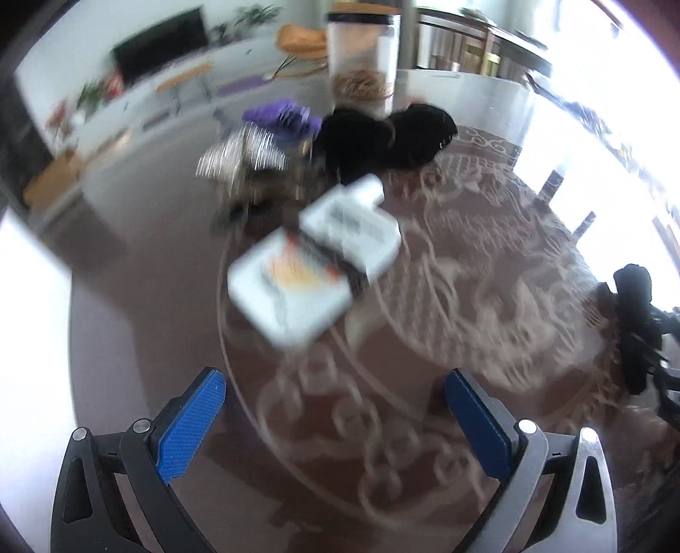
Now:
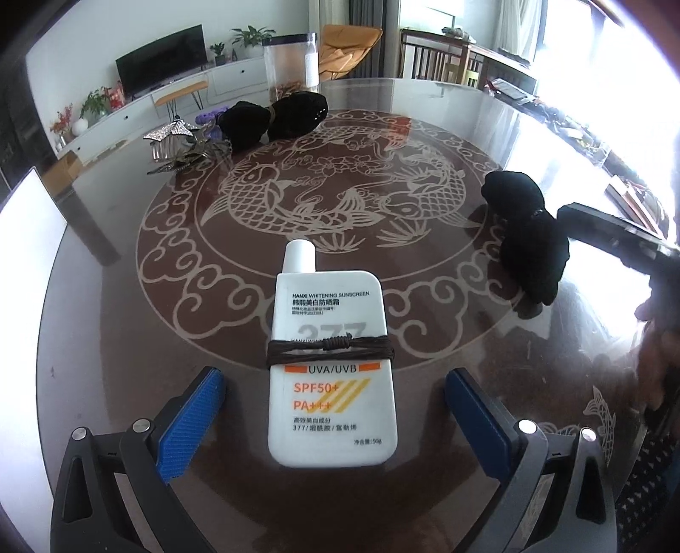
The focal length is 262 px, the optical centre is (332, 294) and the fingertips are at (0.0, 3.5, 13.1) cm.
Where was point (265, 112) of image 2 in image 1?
[383, 131]
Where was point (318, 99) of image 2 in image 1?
[445, 118]
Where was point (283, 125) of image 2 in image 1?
[406, 151]
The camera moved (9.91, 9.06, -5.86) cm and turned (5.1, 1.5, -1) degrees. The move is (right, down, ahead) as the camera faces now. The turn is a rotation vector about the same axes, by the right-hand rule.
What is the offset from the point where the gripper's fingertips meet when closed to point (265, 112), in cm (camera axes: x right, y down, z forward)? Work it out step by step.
Match in image 1: (383, 131)
Lens distortion: too large to triangulate
Depth ≈ 21.1 cm
Right of the camera ≈ -6.7 cm
Down from the camera ≈ -18.3 cm
From the fingertips = (right, down, depth) − fingertips = (-6.7, -18.3, 21.1) − (0.0, 3.5, 13.1) = (-6.7, -21.8, 8.0) cm
Would closing now pinch that exact spot? no
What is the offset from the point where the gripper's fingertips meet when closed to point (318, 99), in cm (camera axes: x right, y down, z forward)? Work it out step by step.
Match in image 1: (445, 118)
Lens distortion: too large to triangulate
Depth ≈ 22.1 cm
Right of the camera ≈ -1.5 cm
Down from the camera ≈ -20.7 cm
From the fingertips = (right, down, depth) − fingertips = (-1.5, -20.7, 22.1) − (0.0, 3.5, 13.1) = (-1.5, -24.2, 9.0) cm
Would closing now pinch that exact spot? no
